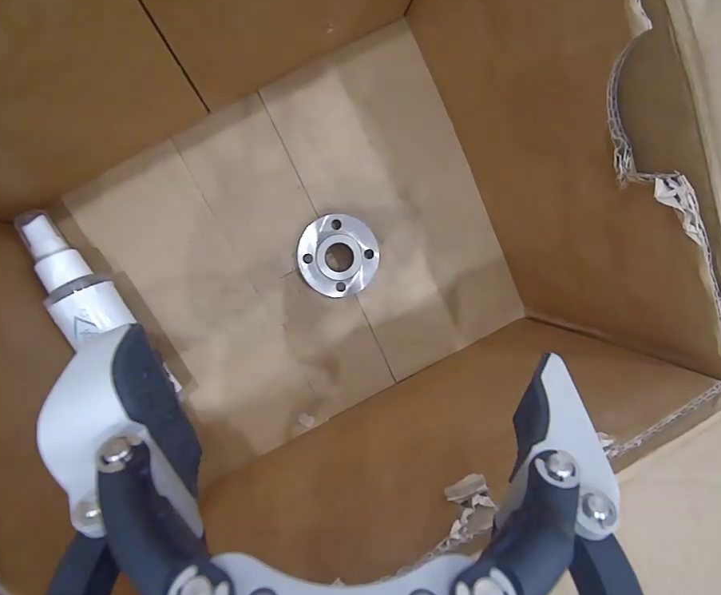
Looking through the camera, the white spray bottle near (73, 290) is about two hundred eleven millimetres away.
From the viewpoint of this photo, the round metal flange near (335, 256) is two hundred fifty-nine millimetres away.
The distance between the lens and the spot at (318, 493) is two hundred one millimetres.
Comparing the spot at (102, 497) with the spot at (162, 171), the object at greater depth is the spot at (162, 171).
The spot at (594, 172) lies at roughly one hundred seventy-eight millimetres from the camera.
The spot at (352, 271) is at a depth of two hundred fifty-two millimetres.
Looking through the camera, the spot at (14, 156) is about one hundred seventy millimetres away.
